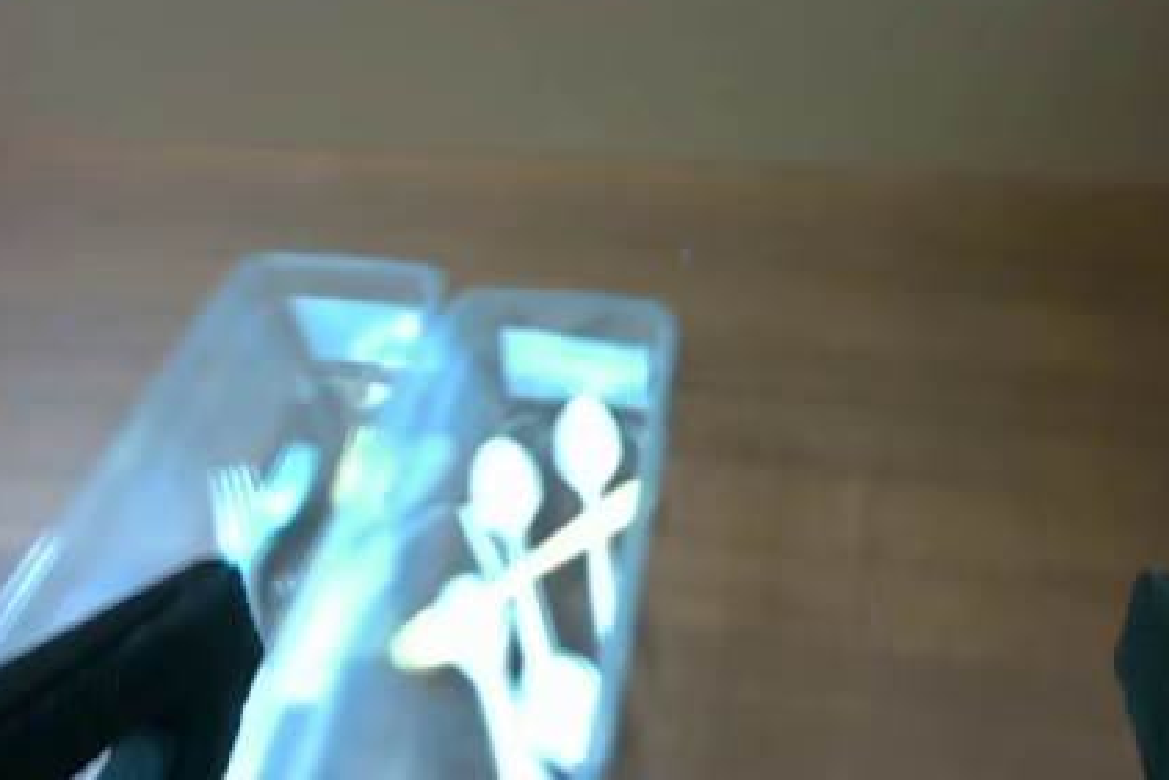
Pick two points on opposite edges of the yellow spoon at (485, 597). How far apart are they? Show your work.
True span ≈ 15.4 cm
Edge pixels: (396, 666), (635, 482)
Span in the image = √((635 - 396)² + (666 - 482)²) = 302 px
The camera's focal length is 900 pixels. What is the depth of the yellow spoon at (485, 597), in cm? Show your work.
Depth = focal length · true span / span in the image = 900 · 15.4 / 302 = 45.9 cm
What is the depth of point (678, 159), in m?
0.74
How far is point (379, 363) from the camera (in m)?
0.59
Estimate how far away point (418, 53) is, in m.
0.69
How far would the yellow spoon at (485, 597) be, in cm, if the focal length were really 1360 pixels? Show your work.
Depth = focal length · true span / span in the image = 1360 · 15.4 / 302 = 69.4 cm
